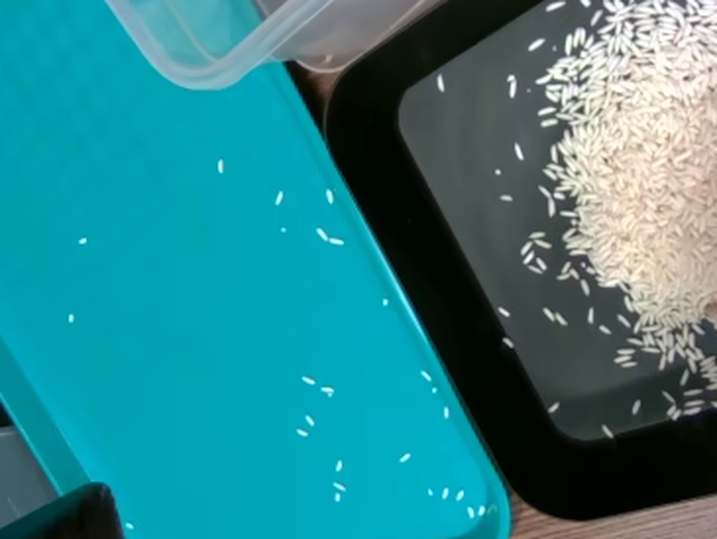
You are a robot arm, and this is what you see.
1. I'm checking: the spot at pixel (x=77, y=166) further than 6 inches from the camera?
yes
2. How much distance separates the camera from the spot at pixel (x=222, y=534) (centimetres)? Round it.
That's 39 centimetres.
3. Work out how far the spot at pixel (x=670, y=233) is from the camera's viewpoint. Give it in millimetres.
Around 219 millimetres.
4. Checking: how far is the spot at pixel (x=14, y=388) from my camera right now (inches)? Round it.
It's about 17 inches away.
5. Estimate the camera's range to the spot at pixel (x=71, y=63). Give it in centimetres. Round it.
About 33 centimetres from the camera.
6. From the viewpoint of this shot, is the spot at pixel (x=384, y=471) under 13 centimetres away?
no
